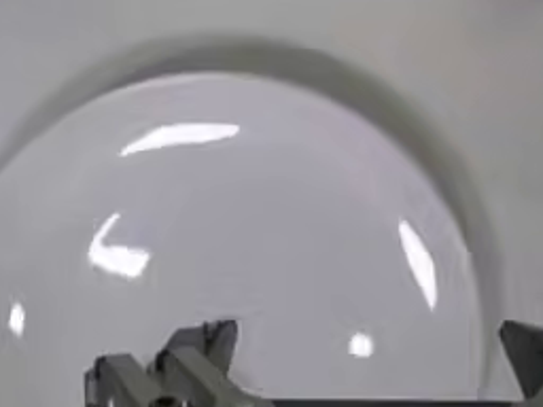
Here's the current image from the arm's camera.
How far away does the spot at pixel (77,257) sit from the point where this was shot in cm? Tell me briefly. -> Roughly 42.9 cm.
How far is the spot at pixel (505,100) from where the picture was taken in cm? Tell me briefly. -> I'd estimate 41.7 cm.
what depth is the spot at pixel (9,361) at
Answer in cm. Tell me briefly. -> 43.3 cm or so.
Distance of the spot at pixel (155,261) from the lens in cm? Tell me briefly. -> Estimated at 43.0 cm.
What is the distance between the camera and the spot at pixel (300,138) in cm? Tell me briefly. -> It's about 40.8 cm away.
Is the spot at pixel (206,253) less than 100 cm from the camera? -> yes
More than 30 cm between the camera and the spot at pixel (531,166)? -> yes
